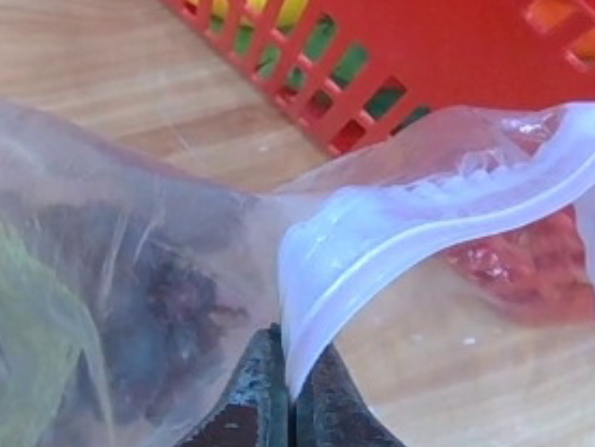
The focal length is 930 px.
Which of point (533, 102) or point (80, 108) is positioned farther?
point (80, 108)

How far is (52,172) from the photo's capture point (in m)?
0.371

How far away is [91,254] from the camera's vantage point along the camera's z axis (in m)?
0.359

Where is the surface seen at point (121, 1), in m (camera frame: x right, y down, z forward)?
(-0.081, -0.102, 0.429)

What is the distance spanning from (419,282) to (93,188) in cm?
15.5

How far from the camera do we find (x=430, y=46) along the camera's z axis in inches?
11.54

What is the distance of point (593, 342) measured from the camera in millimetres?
442

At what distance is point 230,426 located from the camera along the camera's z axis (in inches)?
4.00

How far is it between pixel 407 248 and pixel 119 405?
0.239 metres

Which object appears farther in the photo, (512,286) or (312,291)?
(512,286)

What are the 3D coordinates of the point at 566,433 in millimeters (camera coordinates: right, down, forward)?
(124, 97, 425)

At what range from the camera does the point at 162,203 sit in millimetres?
371

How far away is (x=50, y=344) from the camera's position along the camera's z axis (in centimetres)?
34.9

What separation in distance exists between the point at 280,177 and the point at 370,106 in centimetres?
7.9

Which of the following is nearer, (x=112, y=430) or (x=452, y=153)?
(x=452, y=153)

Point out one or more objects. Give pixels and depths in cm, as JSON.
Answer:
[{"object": "bag", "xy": [84, 280], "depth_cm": 35.7}]

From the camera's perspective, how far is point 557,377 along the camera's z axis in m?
0.432

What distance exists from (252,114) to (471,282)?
0.419 ft
